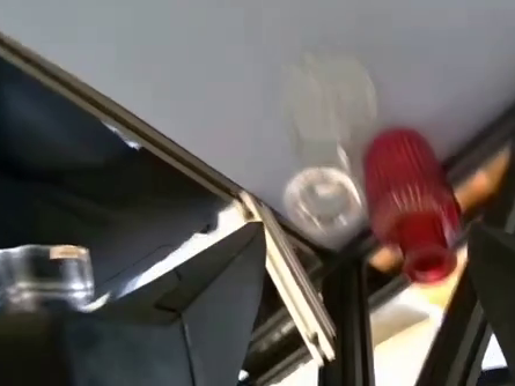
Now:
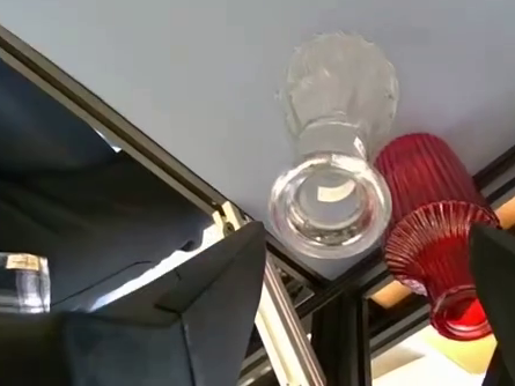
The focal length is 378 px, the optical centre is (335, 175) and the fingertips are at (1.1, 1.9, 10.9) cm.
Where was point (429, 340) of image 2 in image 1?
[416, 293]
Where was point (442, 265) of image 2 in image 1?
[412, 232]
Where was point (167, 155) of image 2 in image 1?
[190, 154]
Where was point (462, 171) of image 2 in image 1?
[431, 159]
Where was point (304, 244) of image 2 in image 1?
[311, 226]
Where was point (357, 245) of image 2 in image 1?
[350, 224]
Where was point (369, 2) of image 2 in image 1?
[347, 26]
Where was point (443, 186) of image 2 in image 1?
[413, 173]
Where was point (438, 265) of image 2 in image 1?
[410, 232]
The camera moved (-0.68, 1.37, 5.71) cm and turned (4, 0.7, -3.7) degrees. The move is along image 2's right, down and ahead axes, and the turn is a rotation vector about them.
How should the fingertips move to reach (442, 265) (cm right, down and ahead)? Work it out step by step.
Match in image 1: (412, 232)
Lens distortion: small
With the camera's turn undone = (412, 232) rotated by (-4, -0.7, 3.7) degrees = (403, 264)
Parallax in x = 403 - 442 = -39 px
Pixels from centre = 403 - 335 = 68 px
Depth = (focal length × move right - pixels from centre × move ahead) / parallax = (378 × (-0.68) - 68 × 5.71) / (-39) = (-257.04 - 388.28) / (-39) = -645.32 / (-39) = 16.5 cm
Right of the camera = (x - centre x) × depth / focal length = (442 - 335) × 16.5 / 378 = 4.7 cm
Down from the camera = (y - centre y) × depth / focal length = (265 - 175) × 16.5 / 378 = 3.9 cm
Offset = (right, down, depth) - fingertips = (4.7, 3.9, 16.5) - (1.1, 1.9, 10.9) = (3.6, 2.0, 5.6) cm
Between the fingers? no
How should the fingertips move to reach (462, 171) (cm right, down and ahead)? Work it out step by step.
Match in image 1: (431, 159)
Lens distortion: small
With the camera's turn undone = (431, 159) rotated by (-4, -0.7, 3.7) degrees = (426, 191)
Parallax in x = 426 - 462 = -36 px
Pixels from centre = 426 - 335 = 91 px
Depth = (focal length × move right - pixels from centre × move ahead) / parallax = (378 × (-0.68) - 91 × 5.71) / (-36) = (-257.04 - 519.61) / (-36) = -776.65 / (-36) = 21.6 cm
Right of the camera = (x - centre x) × depth / focal length = (462 - 335) × 21.6 / 378 = 7.3 cm
Down from the camera = (y - centre y) × depth / focal length = (171 - 175) × 21.6 / 378 = -0.2 cm
Offset = (right, down, depth) - fingertips = (7.3, -0.2, 21.6) - (1.1, 1.9, 10.9) = (6.2, -2.1, 10.7) cm
Between the fingers? no
